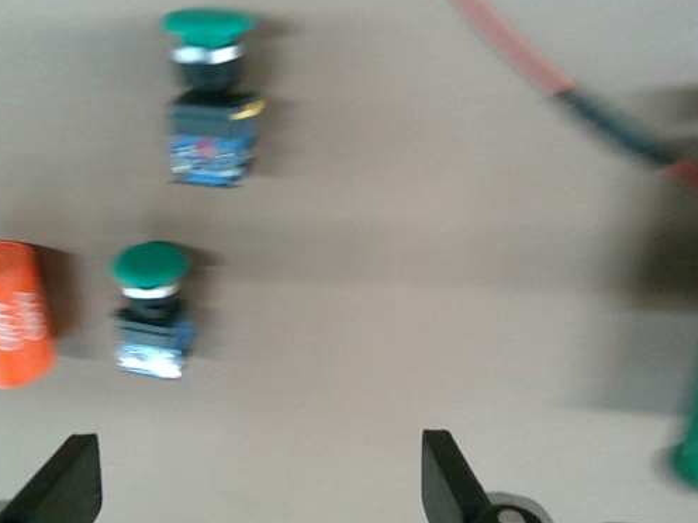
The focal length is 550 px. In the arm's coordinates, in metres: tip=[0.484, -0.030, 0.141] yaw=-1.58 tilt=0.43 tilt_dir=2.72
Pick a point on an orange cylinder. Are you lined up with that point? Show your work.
Orange cylinder: pixel (0, 314)
Spot straight below the gripper: (327, 227)
Error right in the picture: about -0.184 m
Error up in the picture: about -0.049 m
Picture right, in the arm's axes = (cos(yaw), sin(yaw)) = (cos(-1.58), sin(-1.58)) = (-0.009, -1.000)
Picture up, in the arm's axes = (-sin(yaw), cos(yaw)) = (1.000, -0.009)
Move = error right * picture right + error up * picture up = -0.184 * (-0.009, -1.000) + (-0.049) * (1.000, -0.009) = (-0.047, 0.184) m
Goal = tip + move = (0.484, -0.030) + (-0.047, 0.184) = (0.437, 0.154) m
Length of the move = sqrt((-0.047)^2 + 0.184^2) = 0.190 m
Lined up (within 0.02 m)? 0.190 >= 0.02, so no
